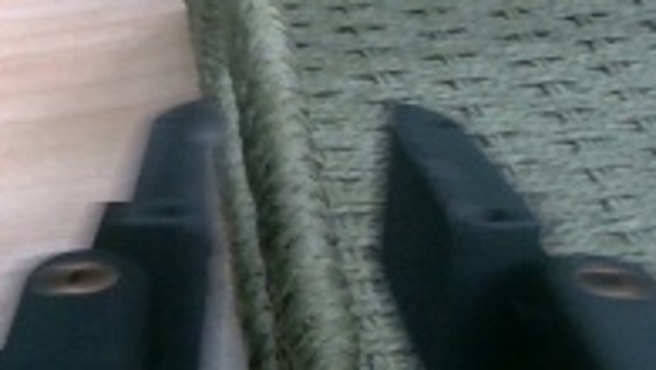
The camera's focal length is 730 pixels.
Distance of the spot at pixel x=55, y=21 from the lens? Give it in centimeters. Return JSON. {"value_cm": 25.0}
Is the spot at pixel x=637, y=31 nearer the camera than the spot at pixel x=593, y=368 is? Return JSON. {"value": false}
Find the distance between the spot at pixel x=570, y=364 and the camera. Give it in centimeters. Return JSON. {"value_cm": 7.0}
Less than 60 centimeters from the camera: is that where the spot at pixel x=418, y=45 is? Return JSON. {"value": true}
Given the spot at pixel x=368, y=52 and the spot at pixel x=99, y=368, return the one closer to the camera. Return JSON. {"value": "spot at pixel x=99, y=368"}
